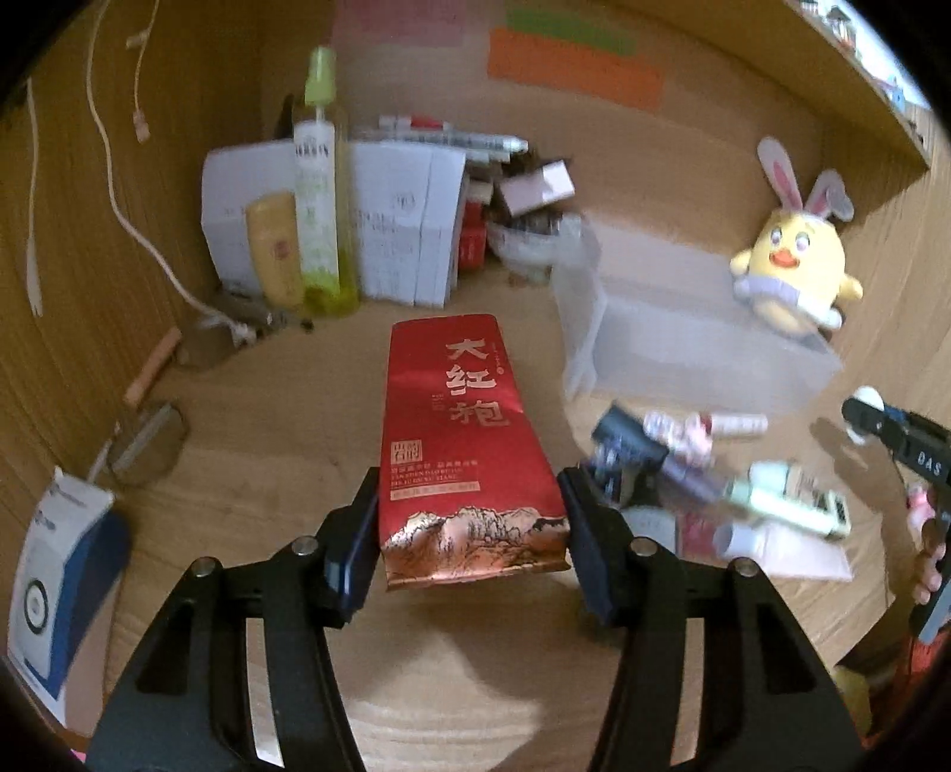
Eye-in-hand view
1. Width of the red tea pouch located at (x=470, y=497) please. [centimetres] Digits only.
5.0
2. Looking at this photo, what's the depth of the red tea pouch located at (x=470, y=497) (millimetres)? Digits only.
97
